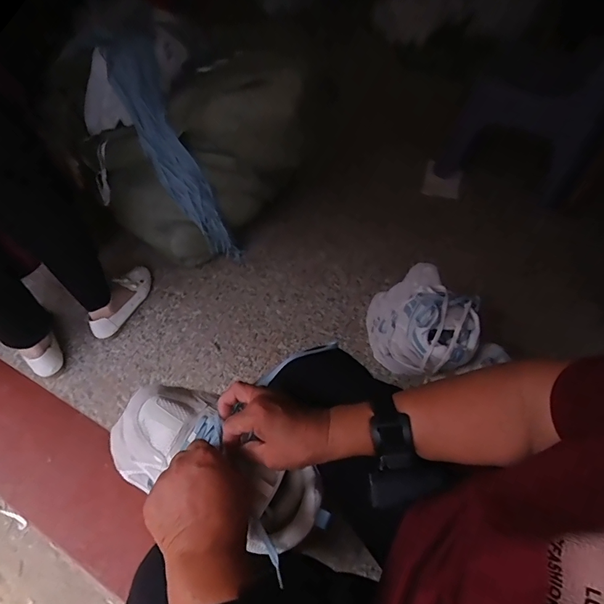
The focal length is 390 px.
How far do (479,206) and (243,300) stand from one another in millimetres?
796

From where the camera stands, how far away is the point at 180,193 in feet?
3.282

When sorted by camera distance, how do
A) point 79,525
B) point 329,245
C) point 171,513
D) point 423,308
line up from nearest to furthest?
point 171,513, point 423,308, point 79,525, point 329,245

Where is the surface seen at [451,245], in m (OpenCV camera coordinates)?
(0.518, -0.195, 1.356)

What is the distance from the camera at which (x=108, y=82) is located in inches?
37.05

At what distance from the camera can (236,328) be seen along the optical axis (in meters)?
1.028

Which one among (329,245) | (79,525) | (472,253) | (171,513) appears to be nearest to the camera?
(171,513)

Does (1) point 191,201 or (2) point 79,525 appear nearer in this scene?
(2) point 79,525

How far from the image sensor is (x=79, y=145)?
1097 millimetres

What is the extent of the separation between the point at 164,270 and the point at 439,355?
811mm

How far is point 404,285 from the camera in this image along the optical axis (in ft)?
2.720

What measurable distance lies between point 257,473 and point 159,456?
0.115 metres

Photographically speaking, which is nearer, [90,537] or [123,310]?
[90,537]

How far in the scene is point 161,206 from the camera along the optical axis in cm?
102.5

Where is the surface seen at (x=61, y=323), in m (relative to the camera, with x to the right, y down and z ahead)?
(-0.637, 0.056, 1.039)

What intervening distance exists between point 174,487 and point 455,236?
4.068 feet

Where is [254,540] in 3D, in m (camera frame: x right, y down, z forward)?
(-0.048, 0.237, 0.389)

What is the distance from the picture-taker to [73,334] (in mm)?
1026

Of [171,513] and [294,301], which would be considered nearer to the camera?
[171,513]

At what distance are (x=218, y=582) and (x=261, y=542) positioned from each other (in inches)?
4.63

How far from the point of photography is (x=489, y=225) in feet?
4.097

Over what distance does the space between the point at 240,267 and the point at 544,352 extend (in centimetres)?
81.9

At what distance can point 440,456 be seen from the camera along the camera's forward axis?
1.175 ft
